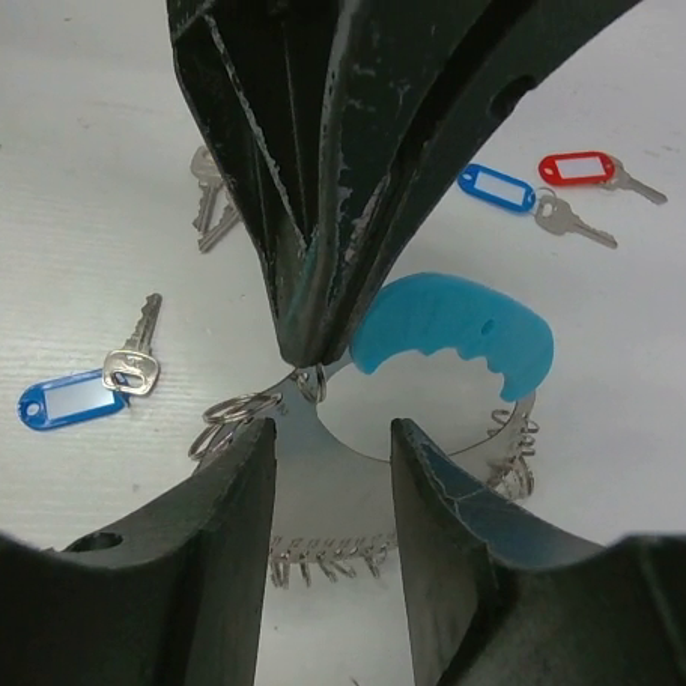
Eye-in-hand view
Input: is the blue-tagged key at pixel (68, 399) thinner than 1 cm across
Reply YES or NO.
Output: NO
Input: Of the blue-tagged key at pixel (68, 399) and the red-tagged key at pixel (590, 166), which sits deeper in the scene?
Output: the red-tagged key
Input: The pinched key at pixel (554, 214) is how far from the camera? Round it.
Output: about 35 cm
